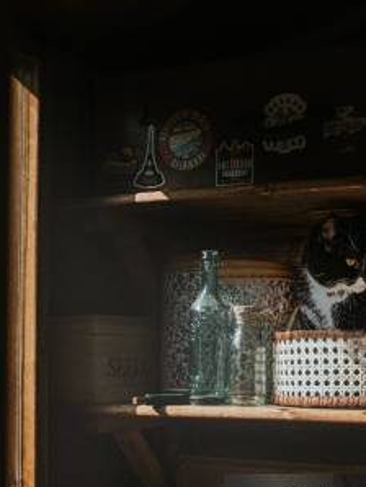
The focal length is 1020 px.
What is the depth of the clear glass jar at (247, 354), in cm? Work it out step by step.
Endpoints: (252, 305), (248, 405)
Real span ≈ 20.3 cm
Span in the image = √((252 - 248)² + (405 - 305)²) = 100 px
Depth = focal length × real span / span in the image = 1020 × 20.3 / 100 = 207.1 cm
